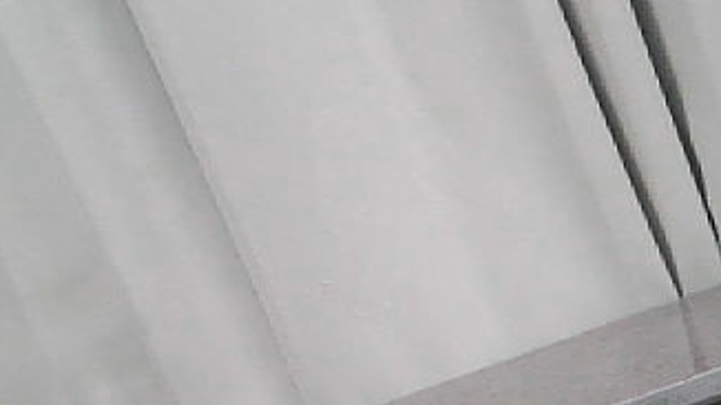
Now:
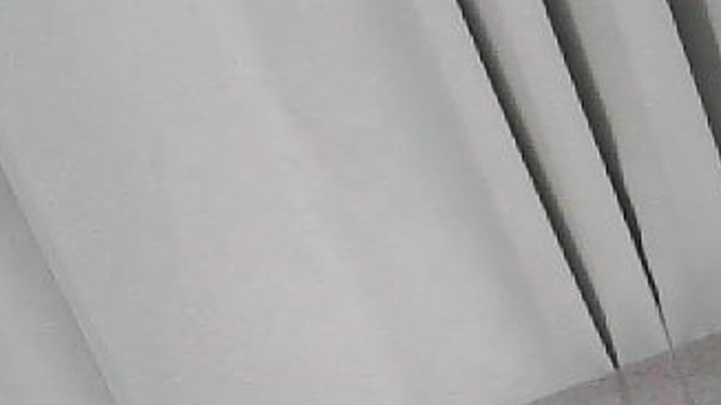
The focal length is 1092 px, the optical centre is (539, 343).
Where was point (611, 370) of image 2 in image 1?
[676, 298]
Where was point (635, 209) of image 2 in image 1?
[700, 161]
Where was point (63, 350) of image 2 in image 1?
[226, 273]
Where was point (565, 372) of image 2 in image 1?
[636, 299]
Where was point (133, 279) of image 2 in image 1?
[283, 215]
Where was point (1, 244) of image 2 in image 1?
[180, 184]
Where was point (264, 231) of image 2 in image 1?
[388, 176]
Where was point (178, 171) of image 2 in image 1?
[320, 126]
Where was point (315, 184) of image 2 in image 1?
[430, 138]
